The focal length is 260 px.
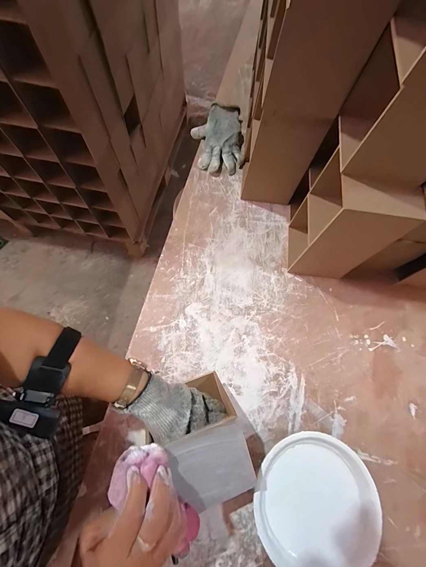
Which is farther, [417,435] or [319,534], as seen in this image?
[417,435]

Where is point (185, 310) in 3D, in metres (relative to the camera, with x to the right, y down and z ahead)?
(-0.052, 0.052, 0.500)

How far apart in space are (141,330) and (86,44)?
27.25 inches

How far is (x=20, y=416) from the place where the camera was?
0.275 m

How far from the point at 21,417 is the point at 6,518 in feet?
0.299

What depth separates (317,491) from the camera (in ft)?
1.240

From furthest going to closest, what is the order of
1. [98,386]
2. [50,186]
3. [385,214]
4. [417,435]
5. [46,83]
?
[50,186]
[46,83]
[417,435]
[385,214]
[98,386]

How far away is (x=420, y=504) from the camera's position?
0.414m

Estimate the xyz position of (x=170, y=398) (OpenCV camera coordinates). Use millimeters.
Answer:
(-55, 148, 337)

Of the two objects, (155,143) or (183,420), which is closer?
(183,420)

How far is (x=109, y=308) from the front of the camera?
3.938ft

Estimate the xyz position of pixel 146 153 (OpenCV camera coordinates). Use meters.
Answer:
(-0.283, -0.552, 1.113)

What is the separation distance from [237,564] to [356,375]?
343 millimetres

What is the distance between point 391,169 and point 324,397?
0.371 m

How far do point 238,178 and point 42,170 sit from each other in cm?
66.8

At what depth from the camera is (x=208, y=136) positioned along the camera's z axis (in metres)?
0.619

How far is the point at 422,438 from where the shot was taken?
444mm

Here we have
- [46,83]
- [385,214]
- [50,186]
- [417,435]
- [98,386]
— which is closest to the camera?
[98,386]

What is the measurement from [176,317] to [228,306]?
10.1 cm

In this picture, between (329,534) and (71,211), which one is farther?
(71,211)

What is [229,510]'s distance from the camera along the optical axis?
1.298 ft

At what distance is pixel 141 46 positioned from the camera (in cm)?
82.8

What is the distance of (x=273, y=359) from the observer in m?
0.479
